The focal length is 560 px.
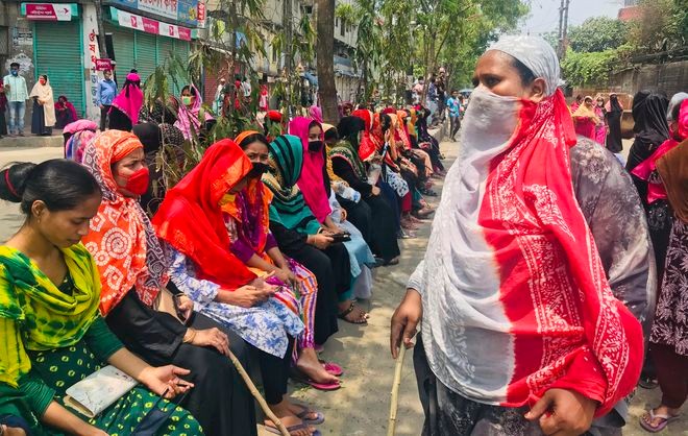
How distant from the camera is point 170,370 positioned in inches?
85.3

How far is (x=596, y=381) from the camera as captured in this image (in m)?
1.25

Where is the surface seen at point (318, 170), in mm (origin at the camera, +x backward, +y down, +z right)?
(-4406, -373, -201)

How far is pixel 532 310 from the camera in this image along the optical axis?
4.48 ft

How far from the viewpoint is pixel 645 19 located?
75.7ft

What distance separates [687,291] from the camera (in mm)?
2957

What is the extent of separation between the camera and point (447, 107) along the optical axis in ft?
62.3

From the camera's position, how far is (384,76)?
995cm

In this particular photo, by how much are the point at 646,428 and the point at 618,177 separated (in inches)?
86.8

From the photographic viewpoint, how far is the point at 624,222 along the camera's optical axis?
1366 mm

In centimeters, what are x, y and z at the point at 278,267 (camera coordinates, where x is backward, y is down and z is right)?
(-340, 30, -40)

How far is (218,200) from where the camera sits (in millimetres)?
2836

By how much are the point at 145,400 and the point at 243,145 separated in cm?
167

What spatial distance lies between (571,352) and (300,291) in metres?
2.28

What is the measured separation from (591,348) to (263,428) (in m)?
1.93

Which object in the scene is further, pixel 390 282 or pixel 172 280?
pixel 390 282

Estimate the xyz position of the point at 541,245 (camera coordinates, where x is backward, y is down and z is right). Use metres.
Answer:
(-1.35, 0.07, 0.47)

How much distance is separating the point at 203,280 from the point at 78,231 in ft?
3.25

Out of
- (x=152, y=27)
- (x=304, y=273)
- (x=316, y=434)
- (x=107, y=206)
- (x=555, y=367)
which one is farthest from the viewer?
(x=152, y=27)

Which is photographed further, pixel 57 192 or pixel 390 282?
pixel 390 282

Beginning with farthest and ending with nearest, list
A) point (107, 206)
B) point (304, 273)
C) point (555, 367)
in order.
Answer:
point (304, 273) > point (107, 206) > point (555, 367)

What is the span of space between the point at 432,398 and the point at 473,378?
0.81ft
